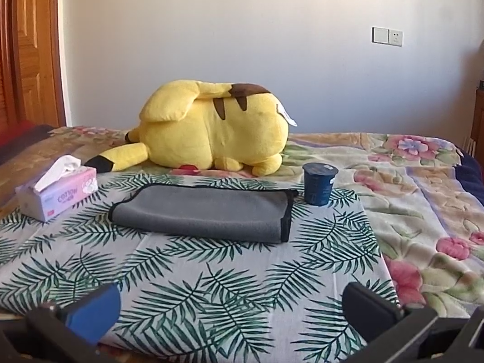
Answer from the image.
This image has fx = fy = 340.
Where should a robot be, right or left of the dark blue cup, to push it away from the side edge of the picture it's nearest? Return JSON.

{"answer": "right"}

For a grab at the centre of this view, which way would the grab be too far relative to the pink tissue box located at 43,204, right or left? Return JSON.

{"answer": "right"}

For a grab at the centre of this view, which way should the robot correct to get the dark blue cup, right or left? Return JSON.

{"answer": "right"}

